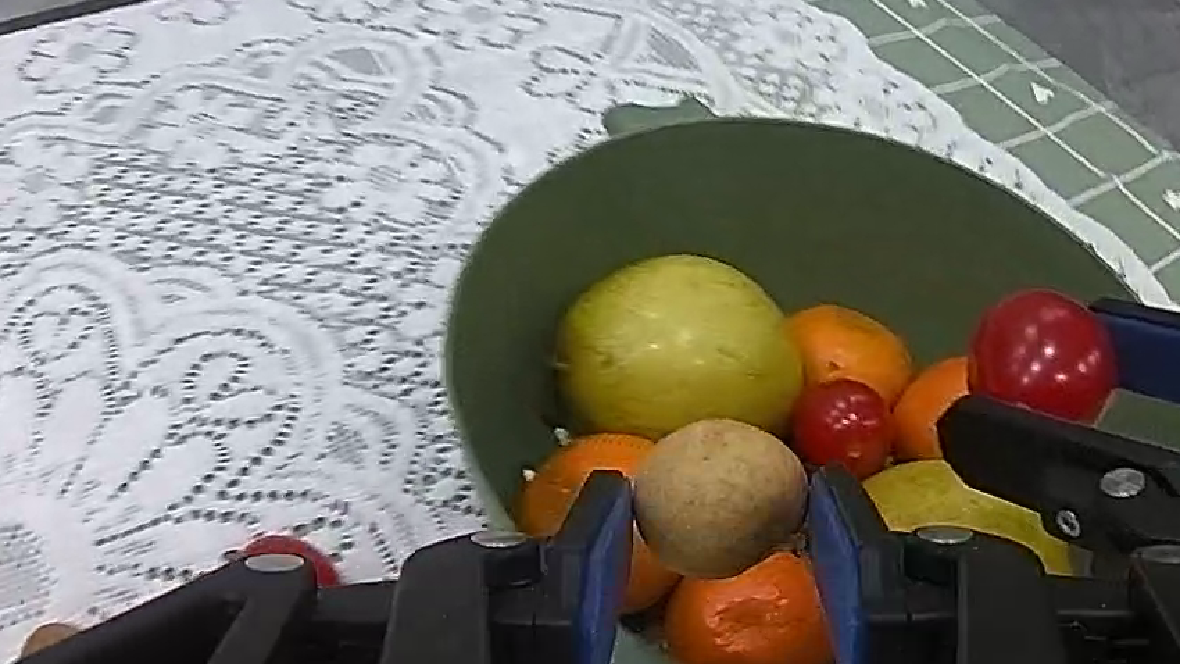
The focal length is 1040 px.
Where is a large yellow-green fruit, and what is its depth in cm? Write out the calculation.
Position in the image: (678, 345)
Endpoints: (556, 355), (790, 337)
Size in the image = sqrt((790 - 556)^2 + (355 - 337)^2) = 235 px
Actual size: about 6.5 cm
Distance = focal length * actual size / size in the image = 1040 * 6.5 / 235 = 28.8 cm
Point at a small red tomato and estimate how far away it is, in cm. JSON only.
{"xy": [837, 425], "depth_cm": 27.9}
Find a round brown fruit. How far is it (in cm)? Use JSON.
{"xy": [721, 495], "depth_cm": 14.8}
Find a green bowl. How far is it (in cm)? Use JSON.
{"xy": [796, 195], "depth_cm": 32.6}
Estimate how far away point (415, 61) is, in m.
0.453
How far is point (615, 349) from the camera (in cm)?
27.4
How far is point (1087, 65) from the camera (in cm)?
152.8
